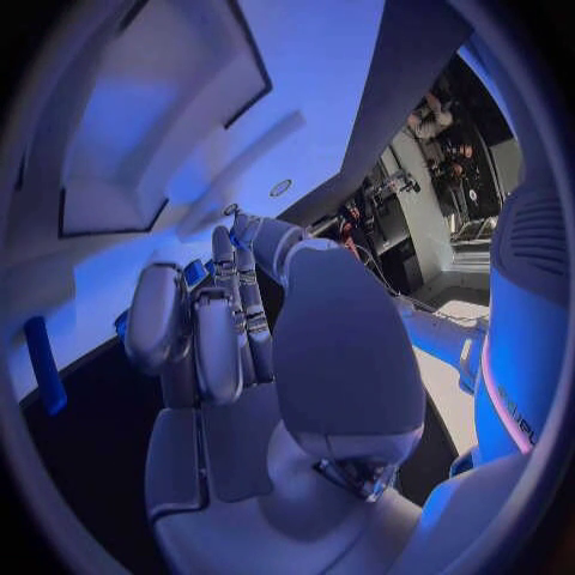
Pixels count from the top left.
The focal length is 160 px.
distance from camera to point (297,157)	0.116 m.
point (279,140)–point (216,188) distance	0.047 m.
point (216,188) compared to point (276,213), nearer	Point (216,188).
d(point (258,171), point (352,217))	0.577 m.
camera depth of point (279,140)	0.085 m.
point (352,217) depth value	0.578 m.
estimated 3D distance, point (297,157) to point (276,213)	0.117 m.
